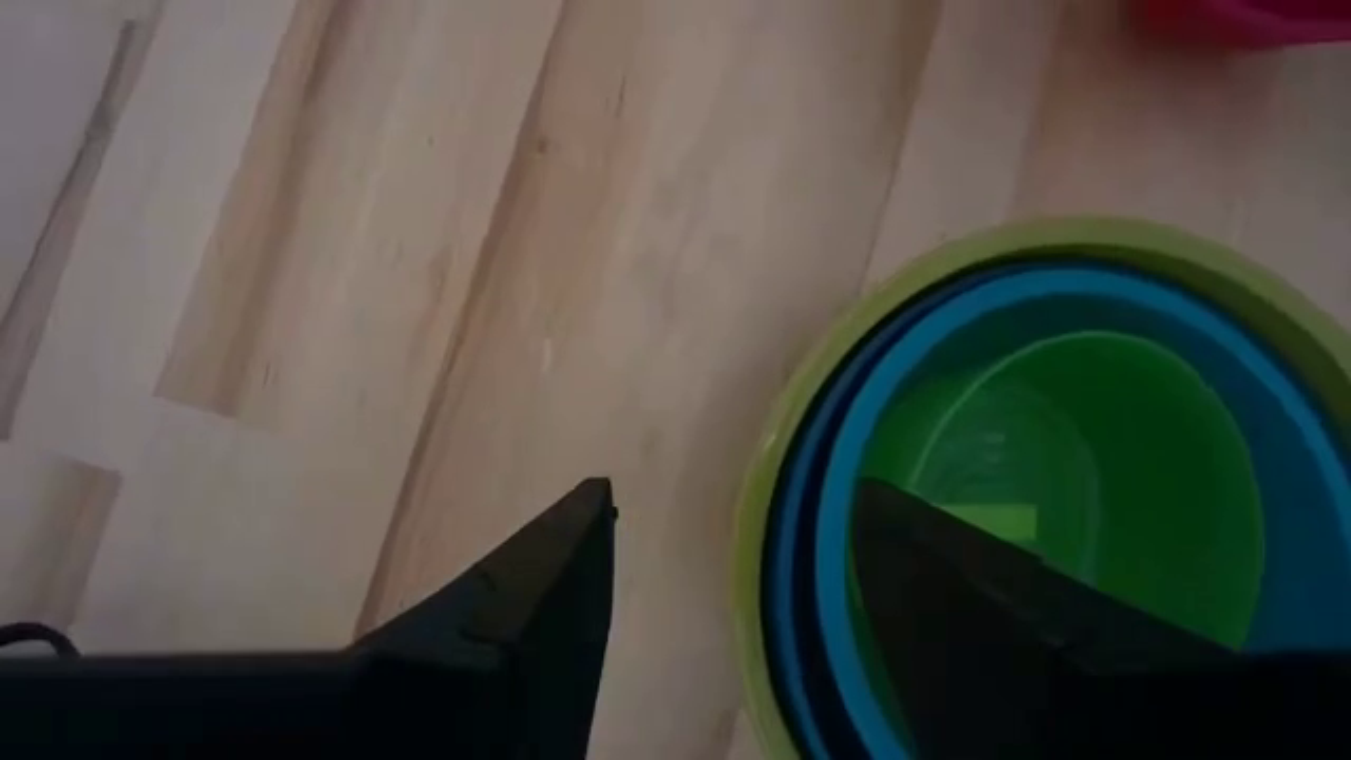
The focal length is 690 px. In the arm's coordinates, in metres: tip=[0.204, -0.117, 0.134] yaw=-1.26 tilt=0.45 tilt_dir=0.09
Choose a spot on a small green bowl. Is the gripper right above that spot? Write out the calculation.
Small green bowl: pixel (1088, 457)
Spot straight below the gripper: (668, 475)
Offset right in the image ≈ 0.132 m
Offset up in the image ≈ 0.007 m
Image right, in the arm's axes = (cos(yaw), sin(yaw)) = (cos(-1.26), sin(-1.26)) = (0.306, -0.952)
Image up, in the arm's axes = (-sin(yaw), cos(yaw)) = (0.952, 0.306)
Move = offset right · image right + offset up · image up = 0.132 · (0.306, -0.952) + 0.007 · (0.952, 0.306) = (0.047, -0.124) m
New position = tip + move = (0.204, -0.117) + (0.047, -0.124) = (0.251, -0.241) m
Length of the move = √(0.047² + (-0.124)²) = 0.133 m
Lined up (within 0.02 m)? 0.133 ≥ 0.02, so no
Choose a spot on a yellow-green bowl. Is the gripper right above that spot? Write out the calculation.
Yellow-green bowl: pixel (765, 507)
Spot straight below the gripper: (668, 475)
Offset right in the image ≈ 0.019 m
Offset up in the image ≈ -0.006 m
Image right, in the arm's axes = (cos(yaw), sin(yaw)) = (cos(-1.26), sin(-1.26)) = (0.306, -0.952)
Image up, in the arm's axes = (-sin(yaw), cos(yaw)) = (0.952, 0.306)
Move = offset right · image right + offset up · image up = 0.019 · (0.306, -0.952) + (-0.006) · (0.952, 0.306) = (0.000, -0.020) m
New position = tip + move = (0.204, -0.117) + (0.000, -0.020) = (0.204, -0.137) m
Length of the move = √(0.000² + (-0.020)²) = 0.02000 m
Lined up (within 0.02 m)? 0.02000 ≥ 0.02, so no
